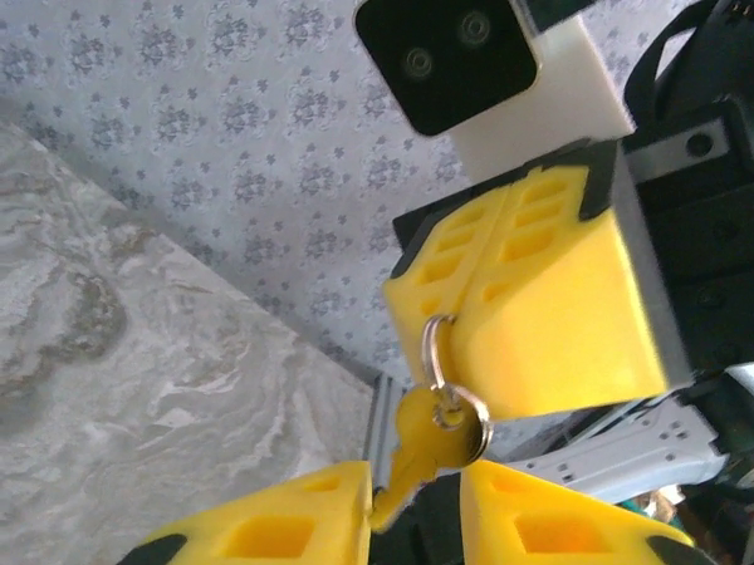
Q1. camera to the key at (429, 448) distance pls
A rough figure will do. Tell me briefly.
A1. The distance between the lens and the key at (429, 448) is 8 cm.

